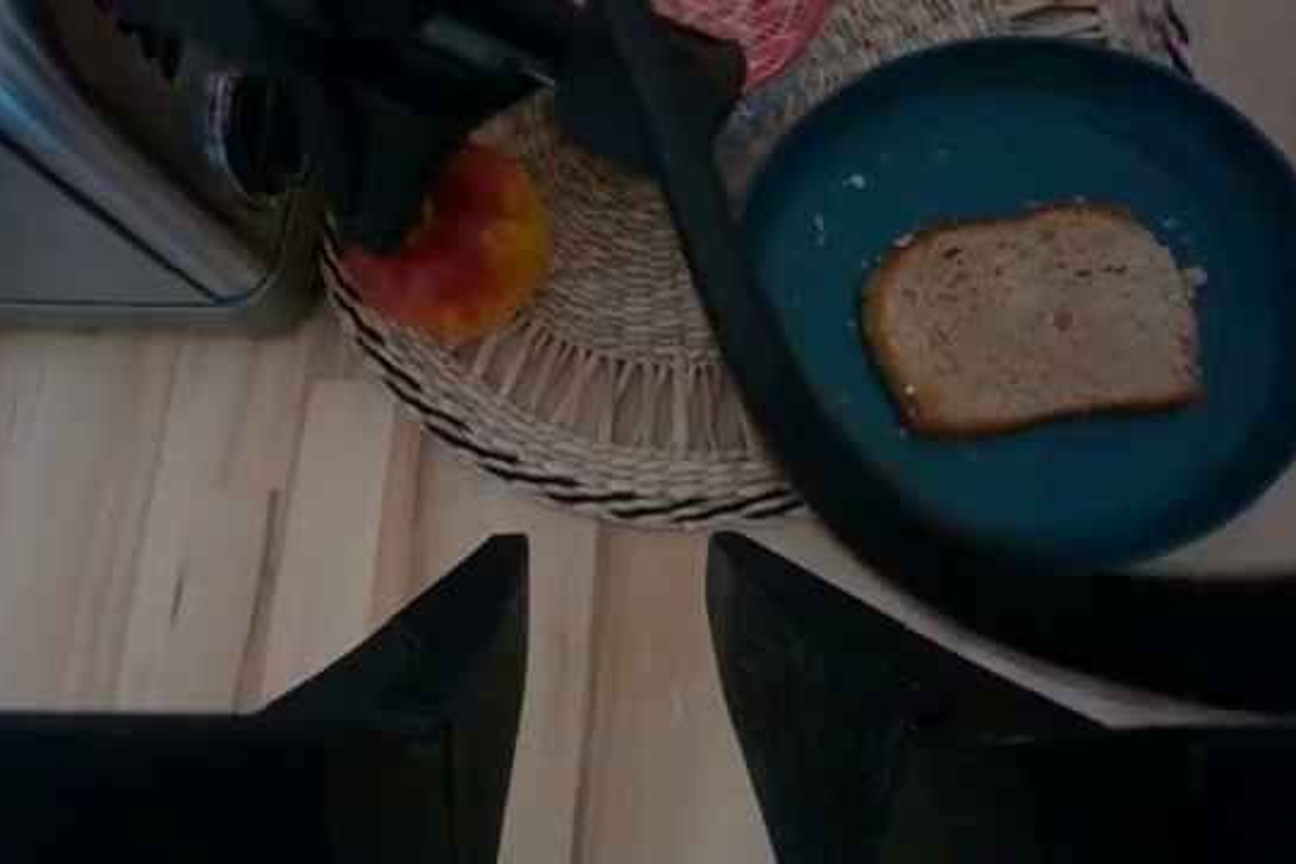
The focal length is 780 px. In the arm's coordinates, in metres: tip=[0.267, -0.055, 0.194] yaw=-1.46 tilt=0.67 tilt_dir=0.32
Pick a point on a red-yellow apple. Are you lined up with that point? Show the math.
Red-yellow apple: pixel (452, 246)
Where the gripper would land if lowered straight down: (671, 646)
Error right in the picture ≈ -0.066 m
Error up in the picture ≈ 0.129 m
Picture right, in the arm's axes = (cos(yaw), sin(yaw)) = (cos(-1.46), sin(-1.46)) = (0.111, -0.994)
Picture up, in the arm's axes = (-sin(yaw), cos(yaw)) = (0.994, 0.111)
Move = error right × picture right + error up × picture up = -0.066 × (0.111, -0.994) + 0.129 × (0.994, 0.111) = (0.121, 0.080) m
Target = tip + move = (0.267, -0.055) + (0.121, 0.080) = (0.388, 0.025) m
Distance to move = √(0.121² + 0.080²) = 0.145 m
Lined up (within 0.02 m)? 0.145 ≥ 0.02, so no
